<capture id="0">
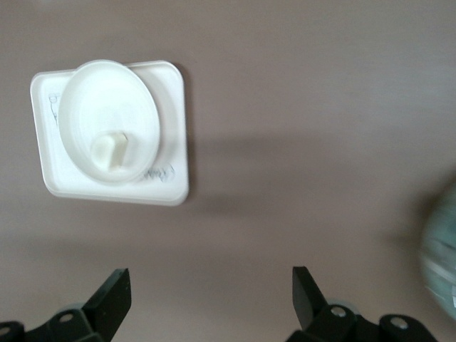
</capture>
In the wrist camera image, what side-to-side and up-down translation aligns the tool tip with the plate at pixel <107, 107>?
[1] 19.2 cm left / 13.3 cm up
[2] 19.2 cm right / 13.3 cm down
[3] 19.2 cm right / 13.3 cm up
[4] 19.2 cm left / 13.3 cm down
1
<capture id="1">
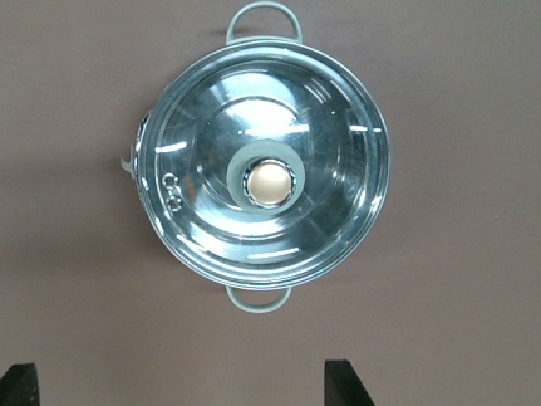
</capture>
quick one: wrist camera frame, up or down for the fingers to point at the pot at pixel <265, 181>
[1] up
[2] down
1
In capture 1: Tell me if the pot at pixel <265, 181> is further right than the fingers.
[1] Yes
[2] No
1
